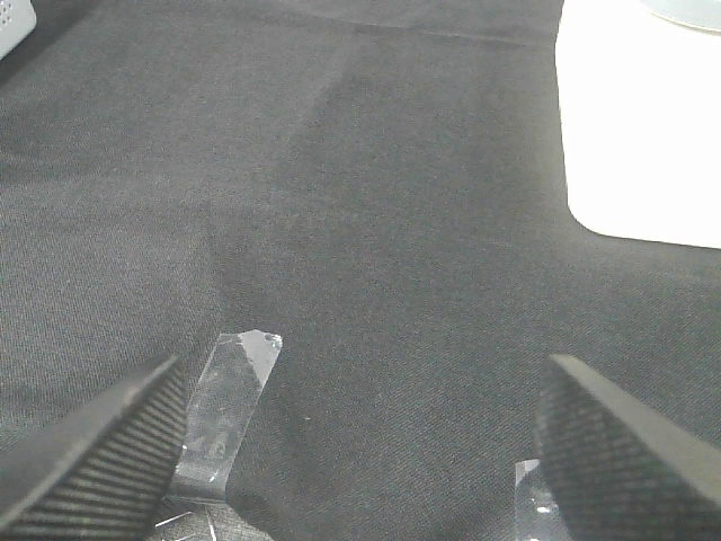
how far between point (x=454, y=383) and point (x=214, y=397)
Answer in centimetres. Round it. 15
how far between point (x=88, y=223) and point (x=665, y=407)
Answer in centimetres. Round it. 43
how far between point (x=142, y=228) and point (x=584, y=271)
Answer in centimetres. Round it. 33
